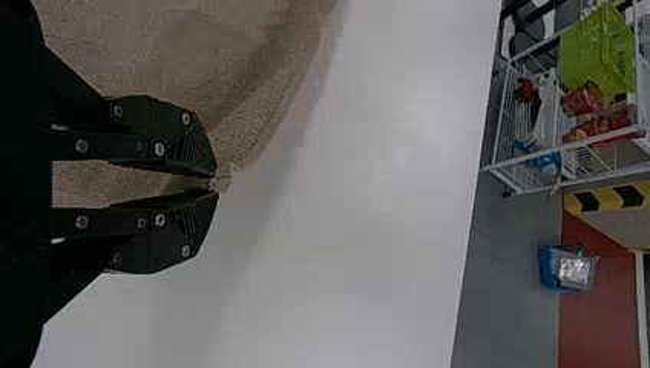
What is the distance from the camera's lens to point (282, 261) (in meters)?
0.284

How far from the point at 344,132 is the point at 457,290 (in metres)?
0.215

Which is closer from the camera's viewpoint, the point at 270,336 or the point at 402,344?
the point at 270,336

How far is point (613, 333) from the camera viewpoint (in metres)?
1.941

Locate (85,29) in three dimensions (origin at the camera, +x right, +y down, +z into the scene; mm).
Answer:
(-187, -117, 252)

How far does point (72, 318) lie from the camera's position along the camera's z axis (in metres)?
0.212

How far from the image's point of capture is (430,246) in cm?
36.3

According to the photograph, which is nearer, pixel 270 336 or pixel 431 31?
pixel 270 336

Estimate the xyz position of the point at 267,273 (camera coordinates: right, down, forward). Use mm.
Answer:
(-52, 76, 276)

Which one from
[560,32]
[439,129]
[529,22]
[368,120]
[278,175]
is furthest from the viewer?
[529,22]

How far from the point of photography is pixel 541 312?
5.481 ft

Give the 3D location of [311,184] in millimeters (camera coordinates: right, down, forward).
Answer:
(-17, 2, 311)

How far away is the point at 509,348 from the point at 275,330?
165.1 cm

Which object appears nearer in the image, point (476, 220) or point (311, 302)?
point (311, 302)

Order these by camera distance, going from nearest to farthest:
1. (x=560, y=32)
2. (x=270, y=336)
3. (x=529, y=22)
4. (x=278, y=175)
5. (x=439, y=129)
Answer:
(x=270, y=336), (x=278, y=175), (x=439, y=129), (x=560, y=32), (x=529, y=22)

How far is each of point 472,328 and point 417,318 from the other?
131.9 centimetres

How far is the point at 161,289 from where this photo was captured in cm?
23.8

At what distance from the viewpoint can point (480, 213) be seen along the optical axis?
160.7 cm

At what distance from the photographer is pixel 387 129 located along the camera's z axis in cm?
36.8

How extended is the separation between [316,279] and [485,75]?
379 mm

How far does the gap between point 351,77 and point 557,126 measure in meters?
1.361

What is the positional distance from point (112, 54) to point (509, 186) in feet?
6.146

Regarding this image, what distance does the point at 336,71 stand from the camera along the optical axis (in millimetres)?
351
